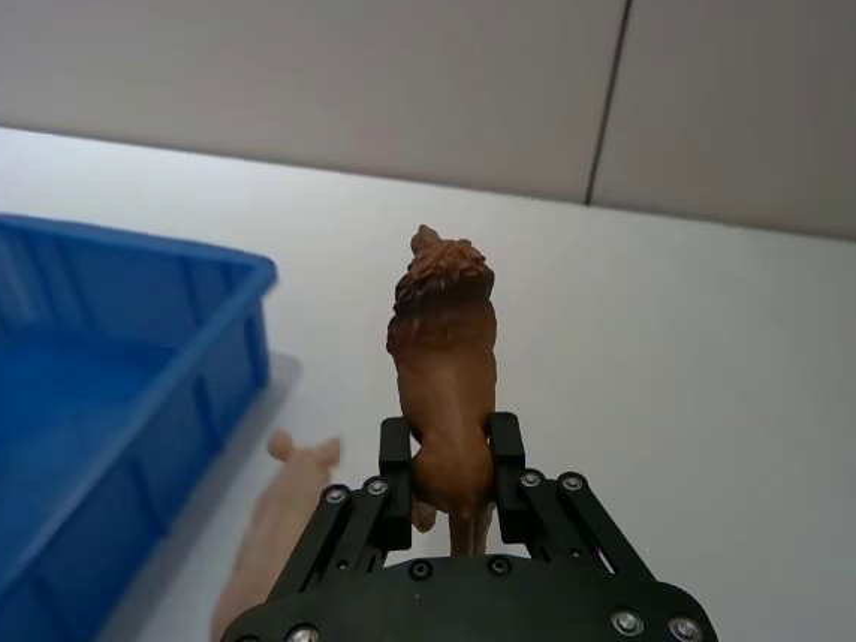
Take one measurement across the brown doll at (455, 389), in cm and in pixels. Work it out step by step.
True span ≈ 2.7 cm
Endpoints: (398, 389), (494, 389)
Span in pixels = 494 - 398 = 96 px
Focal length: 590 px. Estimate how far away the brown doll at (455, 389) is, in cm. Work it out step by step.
Depth = focal length · true span / span in pixels = 590 · 2.7 / 96 = 16.6 cm
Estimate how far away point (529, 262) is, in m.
0.45
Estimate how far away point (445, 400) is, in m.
0.16
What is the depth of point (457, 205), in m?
0.52
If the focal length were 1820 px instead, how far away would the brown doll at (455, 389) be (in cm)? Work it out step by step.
Depth = focal length · true span / span in pixels = 1820 · 2.7 / 96 = 51.2 cm
